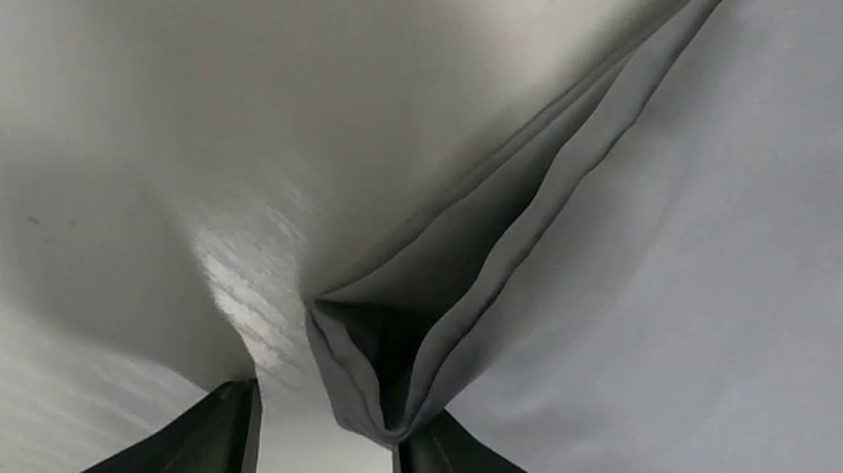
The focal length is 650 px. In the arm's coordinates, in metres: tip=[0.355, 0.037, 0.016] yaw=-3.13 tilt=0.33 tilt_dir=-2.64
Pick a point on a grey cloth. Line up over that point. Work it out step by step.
Grey cloth: pixel (633, 303)
Going straight down, the gripper lands at: (314, 380)
Error right in the picture ≈ 0.082 m
Error up in the picture ≈ 0.009 m
Picture right, in the arm's axes = (cos(yaw), sin(yaw)) = (cos(-3.13), sin(-3.13)) = (-1.000, -0.012)
Picture up, in the arm's axes = (-sin(yaw), cos(yaw)) = (0.012, -1.000)
Move = error right × picture right + error up × picture up = 0.082 × (-1.000, -0.012) + 0.009 × (0.012, -1.000) = (-0.082, -0.010) m
Target = tip + move = (0.355, 0.037) + (-0.082, -0.010) = (0.273, 0.027) m
Distance to move = √((-0.082)² + (-0.010)²) = 0.083 m
Already lined up (within 0.02 m)? 0.083 ≥ 0.02, so no
